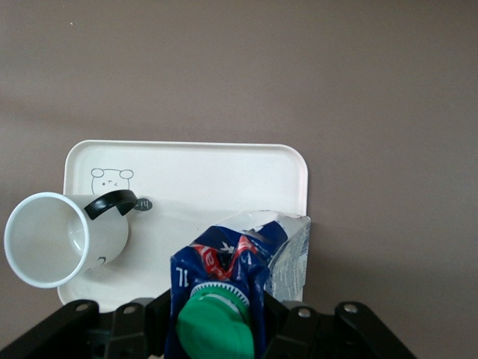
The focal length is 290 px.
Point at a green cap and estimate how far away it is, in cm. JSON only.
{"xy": [213, 329], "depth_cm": 10.5}
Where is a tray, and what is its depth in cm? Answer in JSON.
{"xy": [191, 185], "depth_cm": 35.4}
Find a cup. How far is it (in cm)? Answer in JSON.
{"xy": [60, 235], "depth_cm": 34.6}
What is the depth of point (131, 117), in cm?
37.3
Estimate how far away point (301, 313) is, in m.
0.110
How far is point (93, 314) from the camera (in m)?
0.108
